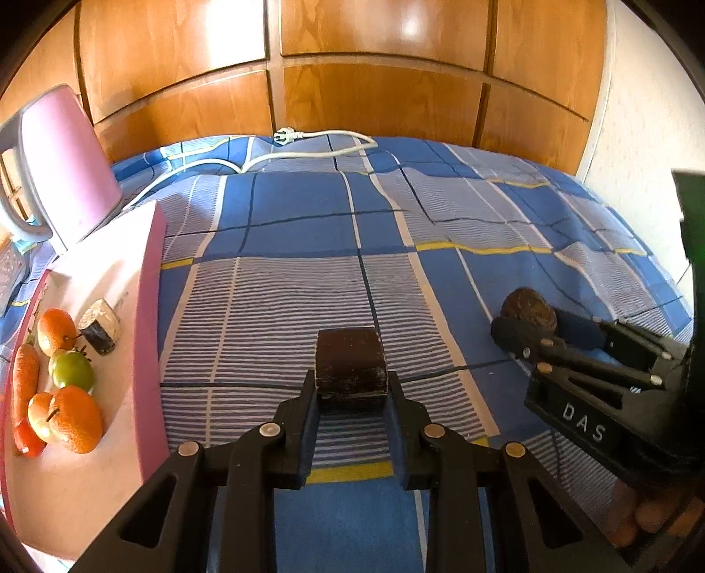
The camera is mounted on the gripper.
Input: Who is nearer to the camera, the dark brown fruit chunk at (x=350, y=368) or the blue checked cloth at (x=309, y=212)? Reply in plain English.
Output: The dark brown fruit chunk is closer.
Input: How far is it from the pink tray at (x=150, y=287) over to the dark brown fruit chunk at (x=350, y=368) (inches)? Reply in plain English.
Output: Roughly 5.9in in a straight line.
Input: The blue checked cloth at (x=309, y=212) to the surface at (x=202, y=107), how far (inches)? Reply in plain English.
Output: Just about 12.9in.
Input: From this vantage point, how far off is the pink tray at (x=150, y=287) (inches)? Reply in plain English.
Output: It's about 5.8in away.
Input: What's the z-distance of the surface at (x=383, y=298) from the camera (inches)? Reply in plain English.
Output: Estimated at 6.7in.
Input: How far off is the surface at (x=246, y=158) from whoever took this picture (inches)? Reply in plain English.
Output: Roughly 13.1in from the viewpoint.
